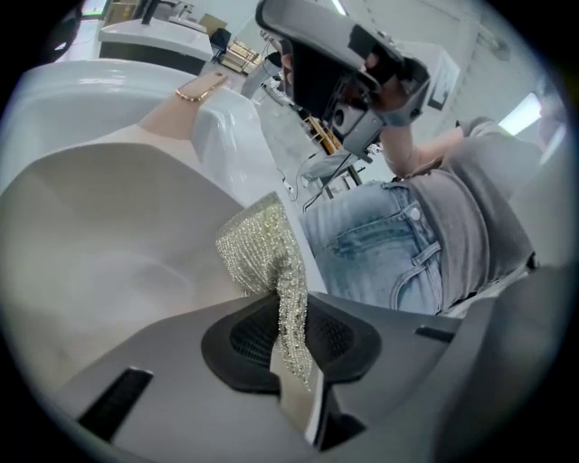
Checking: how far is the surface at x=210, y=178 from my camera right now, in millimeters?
95 mm
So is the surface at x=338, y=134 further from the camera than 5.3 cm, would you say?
Yes
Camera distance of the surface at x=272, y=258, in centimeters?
9.4 cm
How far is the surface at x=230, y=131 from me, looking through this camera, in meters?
0.159 m
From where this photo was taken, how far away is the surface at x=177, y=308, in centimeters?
10.7 cm
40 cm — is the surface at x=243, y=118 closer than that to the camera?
Yes
